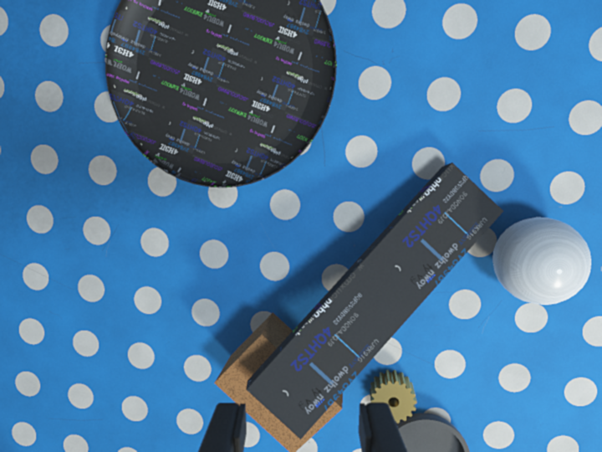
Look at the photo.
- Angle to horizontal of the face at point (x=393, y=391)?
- 0°.
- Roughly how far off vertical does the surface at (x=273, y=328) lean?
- 0°.
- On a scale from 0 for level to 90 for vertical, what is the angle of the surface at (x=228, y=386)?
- 0°.
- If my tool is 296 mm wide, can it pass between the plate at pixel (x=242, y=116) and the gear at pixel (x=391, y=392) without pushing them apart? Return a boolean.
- False
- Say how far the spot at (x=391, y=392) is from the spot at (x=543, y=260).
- 168 mm.
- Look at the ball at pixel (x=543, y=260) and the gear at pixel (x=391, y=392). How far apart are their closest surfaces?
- 116 mm.
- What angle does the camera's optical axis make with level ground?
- 79°.
